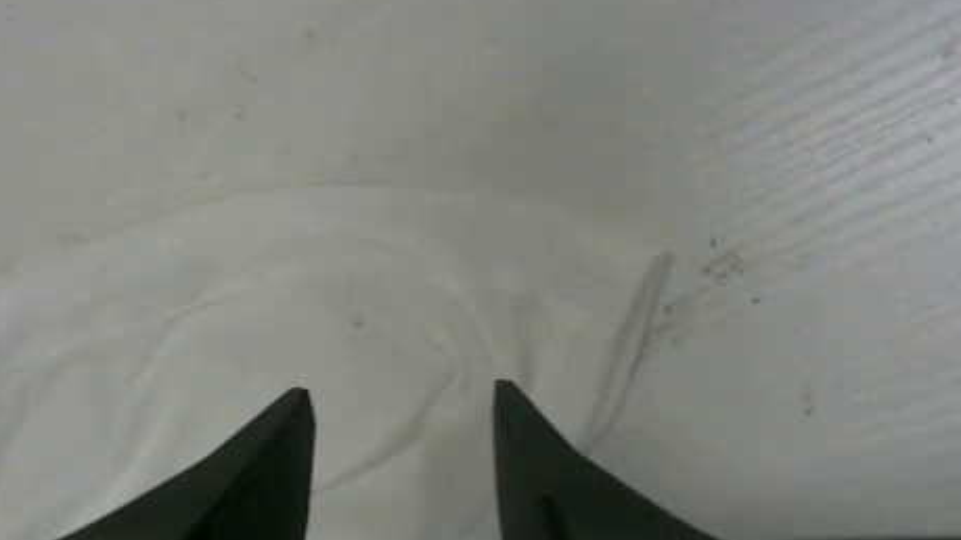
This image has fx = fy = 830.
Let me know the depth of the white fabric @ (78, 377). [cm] 30.2
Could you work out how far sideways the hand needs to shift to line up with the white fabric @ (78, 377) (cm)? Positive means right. -12.3
